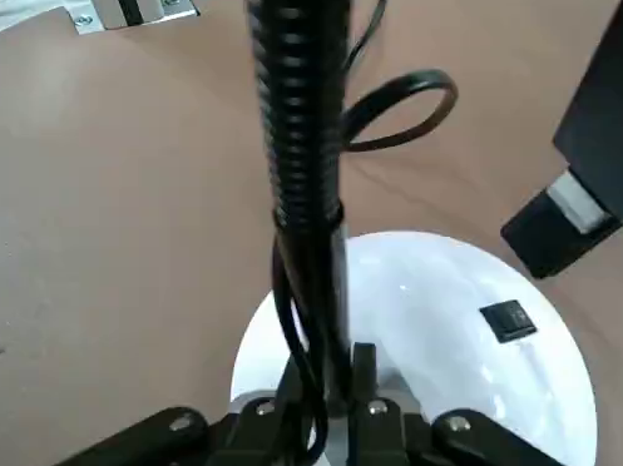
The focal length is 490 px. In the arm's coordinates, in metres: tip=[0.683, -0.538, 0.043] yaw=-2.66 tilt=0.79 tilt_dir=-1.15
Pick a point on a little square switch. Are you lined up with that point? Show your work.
Little square switch: pixel (503, 318)
Where the gripper would land, going straight down: (336, 371)
Gap right in the picture ≈ 0.067 m
Gap up in the picture ≈ 0.033 m
Picture right, in the arm's axes = (cos(yaw), sin(yaw)) = (cos(-2.66), sin(-2.66)) = (-0.886, -0.463)
Picture up, in the arm's axes = (-sin(yaw), cos(yaw)) = (0.463, -0.886)
Move = gap right * picture right + gap up * picture up = 0.067 * (-0.886, -0.463) + 0.033 * (0.463, -0.886) = (-0.044, -0.060) m
New position = tip + move = (0.683, -0.538) + (-0.044, -0.060) = (0.639, -0.598) m
Length of the move = sqrt((-0.044)^2 + (-0.060)^2) = 0.074 m
Lined up (within 0.02 m)? 0.074 >= 0.02, so no
